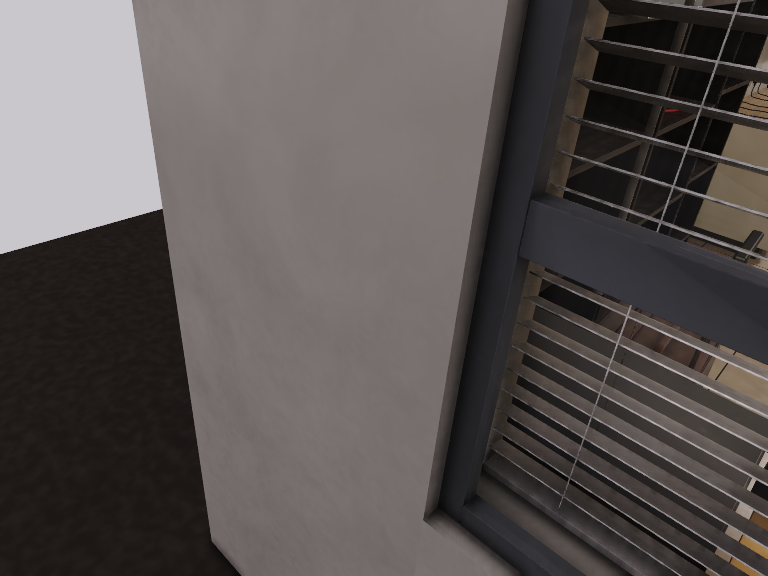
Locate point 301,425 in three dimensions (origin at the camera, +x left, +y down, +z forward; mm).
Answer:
(155, 259, 1091)

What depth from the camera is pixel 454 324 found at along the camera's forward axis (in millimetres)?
715

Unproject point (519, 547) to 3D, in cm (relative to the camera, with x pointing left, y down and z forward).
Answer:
(-19.6, 37.5, 83.8)

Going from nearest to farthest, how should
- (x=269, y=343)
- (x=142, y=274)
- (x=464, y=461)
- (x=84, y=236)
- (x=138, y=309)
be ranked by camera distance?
(x=464, y=461) → (x=269, y=343) → (x=138, y=309) → (x=142, y=274) → (x=84, y=236)

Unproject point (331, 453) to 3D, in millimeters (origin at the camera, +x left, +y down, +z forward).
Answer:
(95, 299, 1048)

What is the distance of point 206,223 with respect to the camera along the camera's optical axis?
1069 millimetres

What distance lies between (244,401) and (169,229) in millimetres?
391

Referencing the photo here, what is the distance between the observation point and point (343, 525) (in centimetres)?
111.6

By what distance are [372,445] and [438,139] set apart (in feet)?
1.73

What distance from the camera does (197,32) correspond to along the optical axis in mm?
875

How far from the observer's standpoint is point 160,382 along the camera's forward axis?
7.669 ft

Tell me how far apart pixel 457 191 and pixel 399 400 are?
34.8 cm

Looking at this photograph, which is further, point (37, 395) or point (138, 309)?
point (138, 309)

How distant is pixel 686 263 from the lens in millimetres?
531

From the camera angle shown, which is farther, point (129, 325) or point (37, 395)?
point (129, 325)

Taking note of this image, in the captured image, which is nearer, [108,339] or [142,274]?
[108,339]

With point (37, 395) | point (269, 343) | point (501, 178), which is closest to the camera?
point (501, 178)

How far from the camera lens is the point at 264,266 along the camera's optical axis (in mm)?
980

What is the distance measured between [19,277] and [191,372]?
206.3 cm

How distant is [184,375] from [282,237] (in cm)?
167.1

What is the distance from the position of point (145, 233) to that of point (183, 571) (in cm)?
220.6

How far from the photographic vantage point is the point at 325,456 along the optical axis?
1.07m

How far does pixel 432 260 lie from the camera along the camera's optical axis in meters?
0.70
